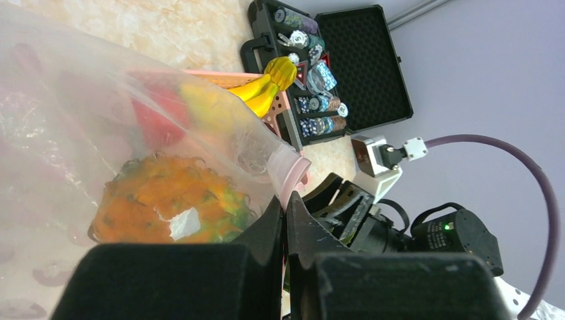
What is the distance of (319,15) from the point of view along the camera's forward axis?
2.520ft

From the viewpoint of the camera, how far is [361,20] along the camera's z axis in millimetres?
789

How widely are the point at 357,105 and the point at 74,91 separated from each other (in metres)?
0.623

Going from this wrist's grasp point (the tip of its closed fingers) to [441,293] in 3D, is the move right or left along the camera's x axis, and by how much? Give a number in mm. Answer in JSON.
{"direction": "right", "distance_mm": 17}

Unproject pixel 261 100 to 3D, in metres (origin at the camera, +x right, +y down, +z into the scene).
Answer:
(-0.043, -0.099, 0.480)

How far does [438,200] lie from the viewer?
778 millimetres

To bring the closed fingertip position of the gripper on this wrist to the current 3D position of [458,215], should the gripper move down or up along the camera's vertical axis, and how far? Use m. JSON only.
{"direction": "down", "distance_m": 0.032}

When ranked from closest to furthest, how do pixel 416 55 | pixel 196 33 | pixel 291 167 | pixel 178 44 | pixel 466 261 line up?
pixel 466 261 < pixel 291 167 < pixel 178 44 < pixel 196 33 < pixel 416 55

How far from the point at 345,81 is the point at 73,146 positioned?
630 mm

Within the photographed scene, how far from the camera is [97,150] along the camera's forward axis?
322mm

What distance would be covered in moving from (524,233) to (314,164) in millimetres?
514

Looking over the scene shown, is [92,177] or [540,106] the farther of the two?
[540,106]

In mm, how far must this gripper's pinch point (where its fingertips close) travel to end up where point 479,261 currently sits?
118

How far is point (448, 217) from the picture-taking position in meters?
0.269

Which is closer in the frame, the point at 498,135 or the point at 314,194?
the point at 314,194

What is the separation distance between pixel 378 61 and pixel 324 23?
0.588ft

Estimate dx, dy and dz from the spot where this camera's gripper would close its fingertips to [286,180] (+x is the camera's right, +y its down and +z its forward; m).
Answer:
(0.000, -0.010, -0.016)

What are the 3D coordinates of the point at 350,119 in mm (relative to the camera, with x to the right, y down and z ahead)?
(167, -109, 764)

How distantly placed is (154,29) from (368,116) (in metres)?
0.545

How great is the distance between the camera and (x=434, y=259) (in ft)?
0.109

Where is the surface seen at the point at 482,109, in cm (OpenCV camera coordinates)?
(49.7, -12.9, 72.7)

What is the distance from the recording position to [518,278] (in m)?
0.666

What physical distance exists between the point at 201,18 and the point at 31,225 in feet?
1.365

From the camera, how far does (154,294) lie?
0.099 ft

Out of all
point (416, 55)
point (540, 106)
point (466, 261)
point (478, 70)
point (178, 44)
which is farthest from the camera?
point (416, 55)

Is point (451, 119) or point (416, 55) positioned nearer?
point (451, 119)

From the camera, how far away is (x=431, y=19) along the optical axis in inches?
32.20
